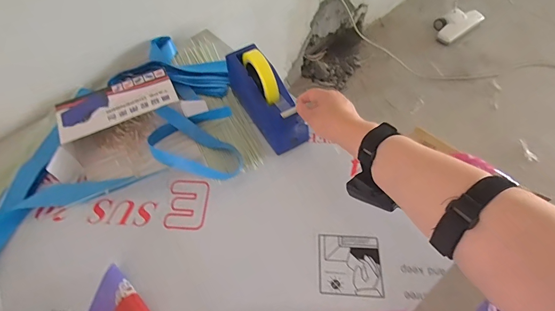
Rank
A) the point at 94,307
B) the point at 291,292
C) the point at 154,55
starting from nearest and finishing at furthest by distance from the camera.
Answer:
the point at 94,307 → the point at 291,292 → the point at 154,55

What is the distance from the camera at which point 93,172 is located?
0.635 metres

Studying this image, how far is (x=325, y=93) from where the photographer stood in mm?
518

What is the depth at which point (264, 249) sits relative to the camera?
60.5 cm

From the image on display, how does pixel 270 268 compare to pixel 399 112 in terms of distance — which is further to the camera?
pixel 399 112

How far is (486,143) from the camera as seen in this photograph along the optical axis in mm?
1153

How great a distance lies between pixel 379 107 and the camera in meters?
1.266

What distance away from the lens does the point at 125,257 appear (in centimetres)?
54.6

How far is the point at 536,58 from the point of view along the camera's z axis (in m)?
1.277

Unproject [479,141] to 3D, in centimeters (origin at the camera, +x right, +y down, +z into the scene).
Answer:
(67.3, -4.7, 116.2)

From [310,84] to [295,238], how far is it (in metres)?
0.841

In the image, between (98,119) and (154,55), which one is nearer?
(98,119)

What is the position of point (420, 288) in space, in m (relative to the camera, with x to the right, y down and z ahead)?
(0.205, 0.191, 0.498)

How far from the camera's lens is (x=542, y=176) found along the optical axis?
3.549 ft

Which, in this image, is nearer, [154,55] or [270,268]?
[270,268]

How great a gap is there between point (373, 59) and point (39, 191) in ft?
3.837

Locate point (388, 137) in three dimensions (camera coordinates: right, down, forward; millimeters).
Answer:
(132, -22, 415)

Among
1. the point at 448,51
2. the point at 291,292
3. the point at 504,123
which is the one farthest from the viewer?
the point at 448,51

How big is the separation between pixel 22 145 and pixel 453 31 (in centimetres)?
144.5

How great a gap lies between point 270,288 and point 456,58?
1.209 meters

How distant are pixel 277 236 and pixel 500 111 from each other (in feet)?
3.284

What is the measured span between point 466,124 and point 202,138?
950mm

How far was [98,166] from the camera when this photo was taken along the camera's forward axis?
0.642 meters
